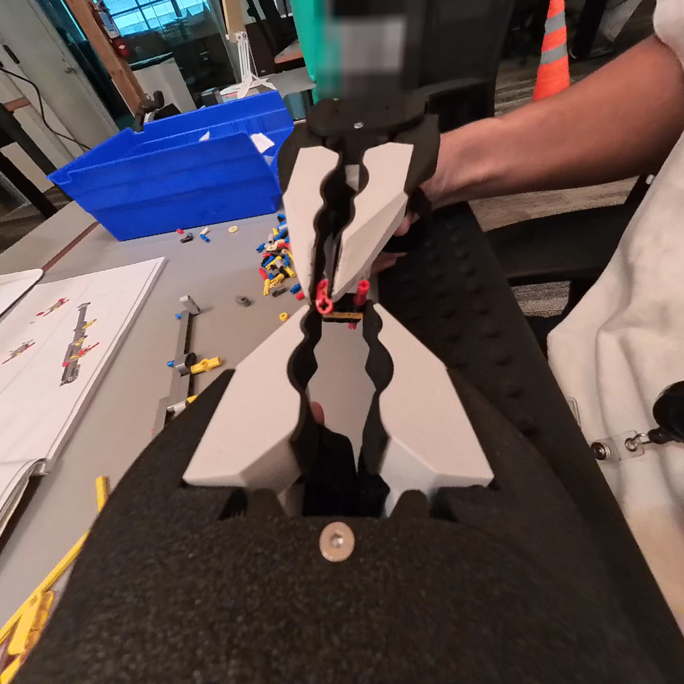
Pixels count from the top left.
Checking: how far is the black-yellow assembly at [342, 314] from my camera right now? 141mm
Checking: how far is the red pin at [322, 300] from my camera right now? 127mm
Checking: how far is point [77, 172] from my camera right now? 366mm
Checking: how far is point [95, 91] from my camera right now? 4154mm
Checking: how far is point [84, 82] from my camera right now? 3981mm
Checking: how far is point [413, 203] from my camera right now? 168mm
